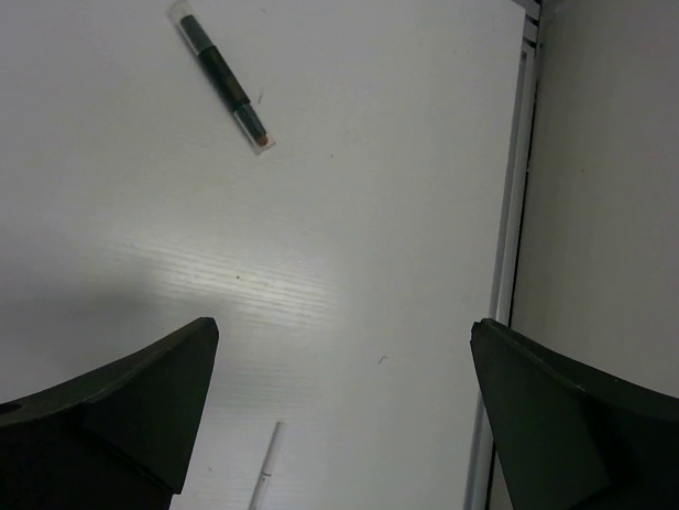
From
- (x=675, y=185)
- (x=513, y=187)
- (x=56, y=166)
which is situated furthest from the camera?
(x=513, y=187)

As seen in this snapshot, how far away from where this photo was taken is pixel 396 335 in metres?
0.395

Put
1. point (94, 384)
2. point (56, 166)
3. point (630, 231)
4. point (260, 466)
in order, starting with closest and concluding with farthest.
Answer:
point (94, 384), point (56, 166), point (260, 466), point (630, 231)

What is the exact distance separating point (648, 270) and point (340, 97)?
32.2 cm

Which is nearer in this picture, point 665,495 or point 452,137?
point 665,495

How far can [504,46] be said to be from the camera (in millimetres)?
469

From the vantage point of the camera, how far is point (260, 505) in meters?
0.334

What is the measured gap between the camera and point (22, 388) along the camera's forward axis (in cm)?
27.7

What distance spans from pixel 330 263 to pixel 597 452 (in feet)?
0.995

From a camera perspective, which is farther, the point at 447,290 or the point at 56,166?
the point at 447,290

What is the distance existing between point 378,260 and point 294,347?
10.7 cm

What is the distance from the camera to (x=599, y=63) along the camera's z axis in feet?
1.561

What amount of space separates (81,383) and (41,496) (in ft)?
0.089

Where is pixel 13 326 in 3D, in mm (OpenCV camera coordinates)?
(-207, 46, 277)

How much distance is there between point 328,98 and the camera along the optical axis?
1.238 feet

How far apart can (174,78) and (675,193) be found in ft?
1.430

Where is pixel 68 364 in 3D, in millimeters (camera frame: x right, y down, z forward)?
(-180, 73, 288)

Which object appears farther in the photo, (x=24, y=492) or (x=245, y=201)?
(x=245, y=201)

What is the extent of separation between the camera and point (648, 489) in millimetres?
61

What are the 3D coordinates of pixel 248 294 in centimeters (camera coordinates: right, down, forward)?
(-7.1, 3.1, 34.0)

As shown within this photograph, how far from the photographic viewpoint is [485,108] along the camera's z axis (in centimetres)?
45.3

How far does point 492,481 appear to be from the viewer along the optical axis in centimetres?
44.4
